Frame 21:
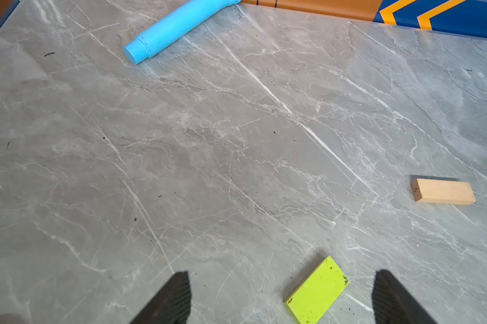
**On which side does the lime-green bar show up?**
right

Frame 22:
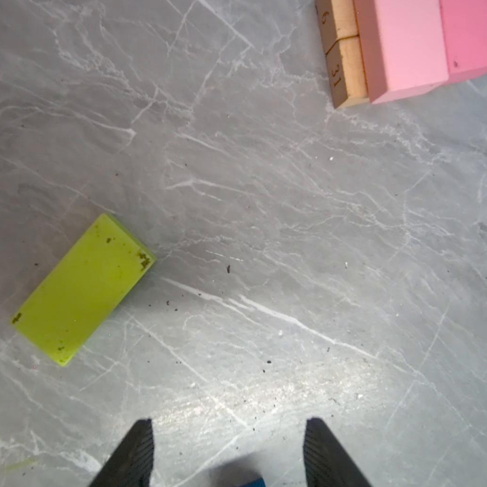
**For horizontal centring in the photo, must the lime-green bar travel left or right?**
right

